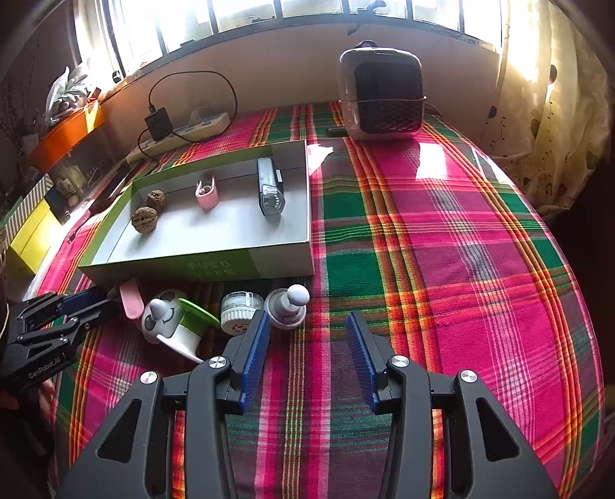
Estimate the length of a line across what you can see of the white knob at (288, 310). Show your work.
Physical size ≈ 2.5 cm
Edges: (283, 288), (293, 328)
Size in the image = sqrt((293 - 283)^2 + (328 - 288)^2) = 41 px
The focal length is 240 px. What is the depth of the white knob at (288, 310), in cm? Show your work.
Depth = focal length * physical size / size in the image = 240 * 2.5 / 41 = 14.6 cm
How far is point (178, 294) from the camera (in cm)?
15.2
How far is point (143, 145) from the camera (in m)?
0.412
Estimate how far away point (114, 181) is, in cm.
34.0
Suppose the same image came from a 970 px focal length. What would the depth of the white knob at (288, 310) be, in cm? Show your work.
Depth = focal length * physical size / size in the image = 970 * 2.5 / 41 = 59.1 cm
